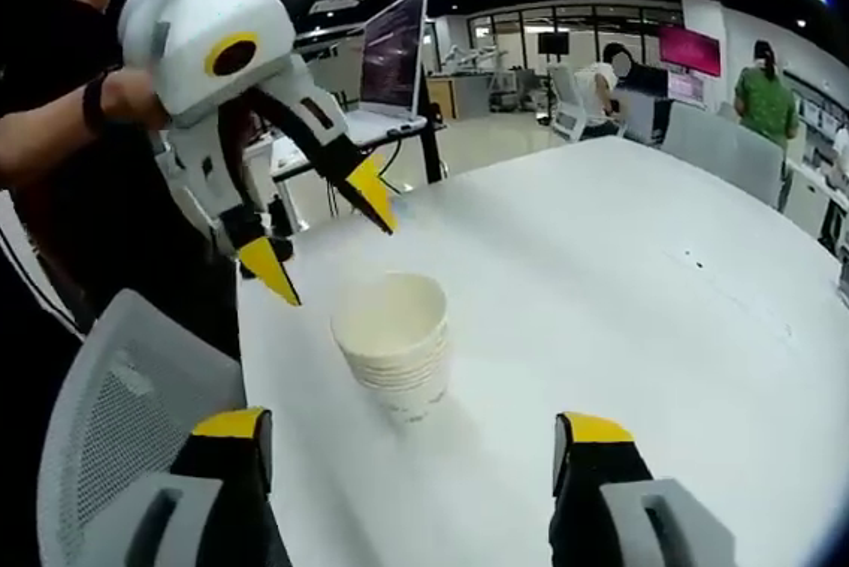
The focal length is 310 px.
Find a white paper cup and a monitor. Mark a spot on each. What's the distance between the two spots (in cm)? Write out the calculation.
White paper cup: at (387, 323), depth ≈ 19.4 cm
Monitor: at (395, 32), depth ≈ 48.6 cm
Difference across the image ≈ 48.2 cm
Depth difference = 48.6 - 19.4 = 29.2 cm
Distance = √(difference across the image² + depth difference²) = √(48.2² + 29.2²) = 56.4 cm
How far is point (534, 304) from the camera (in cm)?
33.8
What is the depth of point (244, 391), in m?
0.305
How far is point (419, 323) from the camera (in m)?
0.189
